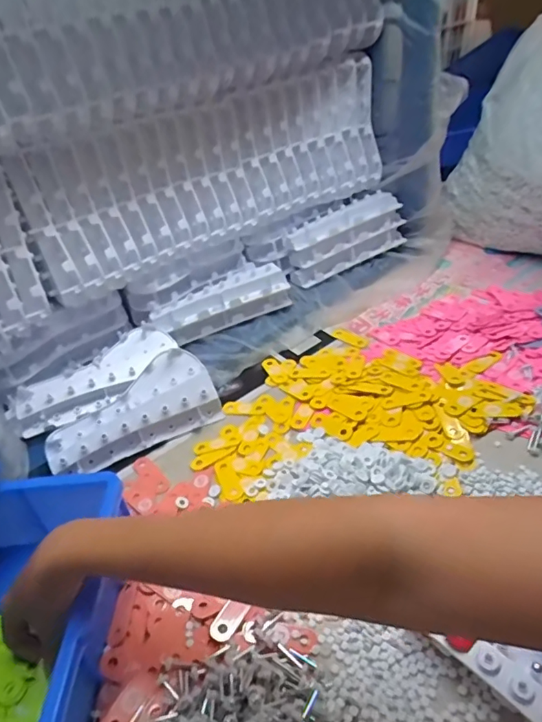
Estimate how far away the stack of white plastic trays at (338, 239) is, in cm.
93.7
